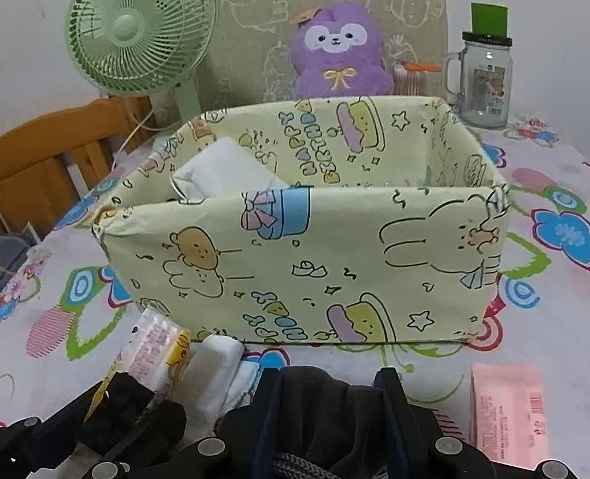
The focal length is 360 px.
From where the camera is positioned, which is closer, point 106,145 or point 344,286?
point 344,286

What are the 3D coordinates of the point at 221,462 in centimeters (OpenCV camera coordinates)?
(-1.8, 4.9, 6.8)

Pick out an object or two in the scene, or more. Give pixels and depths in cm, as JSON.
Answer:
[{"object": "pink pack", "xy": [505, 414], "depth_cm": 13.1}, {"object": "dark drawstring pouch", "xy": [324, 443], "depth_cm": 9.2}, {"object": "white folded cloth", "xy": [216, 372], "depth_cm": 17.4}, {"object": "box", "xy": [308, 262], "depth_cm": 15.3}]

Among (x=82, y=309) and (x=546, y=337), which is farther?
(x=82, y=309)

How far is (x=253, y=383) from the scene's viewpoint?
181 mm

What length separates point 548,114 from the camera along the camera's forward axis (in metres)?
0.522

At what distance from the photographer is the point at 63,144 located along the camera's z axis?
68.6 cm

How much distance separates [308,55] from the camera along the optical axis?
18.61 inches

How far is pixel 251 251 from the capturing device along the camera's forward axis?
5.95 inches

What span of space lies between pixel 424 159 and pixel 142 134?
0.580 m

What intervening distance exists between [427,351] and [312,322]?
0.066 meters

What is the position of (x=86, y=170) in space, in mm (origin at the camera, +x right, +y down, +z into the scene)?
(-490, -177, 726)

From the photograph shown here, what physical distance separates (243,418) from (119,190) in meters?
0.147

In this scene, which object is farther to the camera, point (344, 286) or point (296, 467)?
point (344, 286)

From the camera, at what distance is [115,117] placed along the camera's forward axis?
629 mm

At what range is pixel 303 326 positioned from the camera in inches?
7.09

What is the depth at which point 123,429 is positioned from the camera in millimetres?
104

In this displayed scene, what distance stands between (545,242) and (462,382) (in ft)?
0.508
